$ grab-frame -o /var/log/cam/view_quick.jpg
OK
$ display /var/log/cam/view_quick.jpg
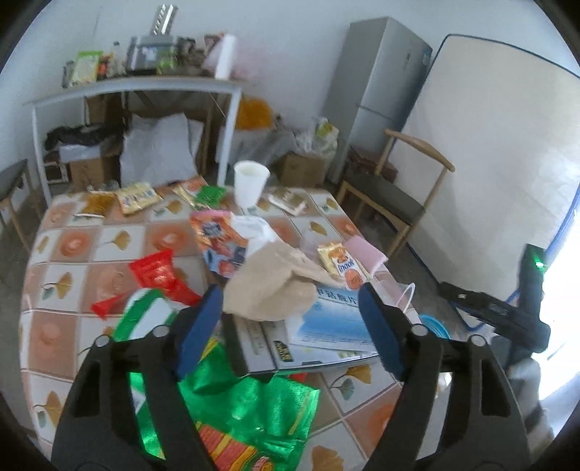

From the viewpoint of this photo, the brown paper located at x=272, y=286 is 0.19m away.
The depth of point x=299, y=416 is 0.16m.
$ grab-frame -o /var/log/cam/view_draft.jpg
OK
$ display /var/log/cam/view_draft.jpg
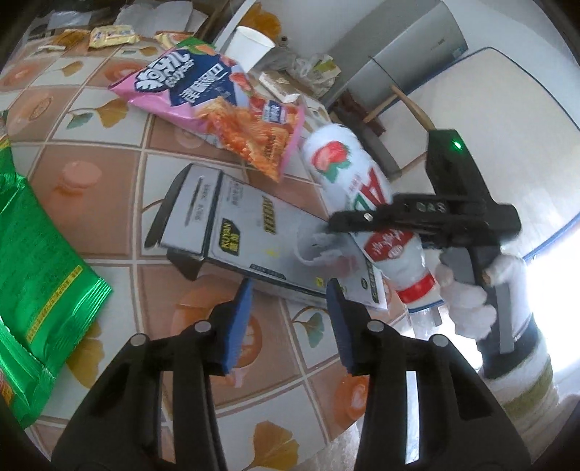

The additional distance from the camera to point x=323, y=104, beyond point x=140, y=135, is 1.43m.
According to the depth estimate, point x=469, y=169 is 0.14m from the camera.
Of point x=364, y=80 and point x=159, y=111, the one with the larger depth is point x=364, y=80.
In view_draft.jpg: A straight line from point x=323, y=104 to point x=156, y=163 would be 1.76m long.
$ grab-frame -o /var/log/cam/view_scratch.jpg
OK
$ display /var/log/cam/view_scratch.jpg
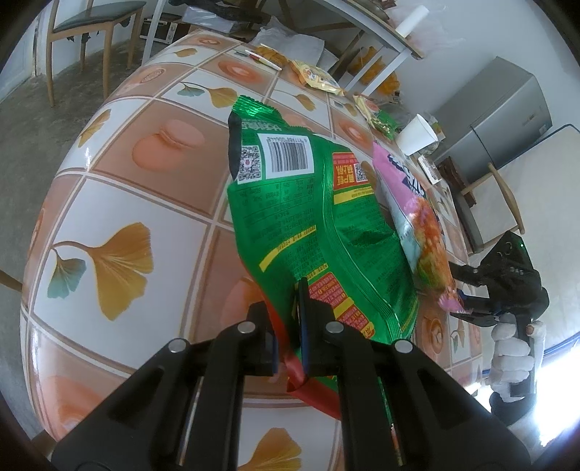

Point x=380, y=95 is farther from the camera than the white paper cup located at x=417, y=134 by 0.96m.
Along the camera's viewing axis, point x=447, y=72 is 1.30m out.
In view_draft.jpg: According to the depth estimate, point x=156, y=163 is 0.15m from the camera.
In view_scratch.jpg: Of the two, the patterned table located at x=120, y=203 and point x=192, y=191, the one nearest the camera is the patterned table located at x=120, y=203.
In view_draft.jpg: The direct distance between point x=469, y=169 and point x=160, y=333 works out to 0.25m.
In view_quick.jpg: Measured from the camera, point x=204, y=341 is 0.08m away.
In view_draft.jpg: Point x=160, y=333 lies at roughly 0.10m from the camera.
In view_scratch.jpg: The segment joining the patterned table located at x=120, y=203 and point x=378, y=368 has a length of 0.15m.
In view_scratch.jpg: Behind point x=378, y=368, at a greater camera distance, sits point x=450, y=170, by 1.13m.
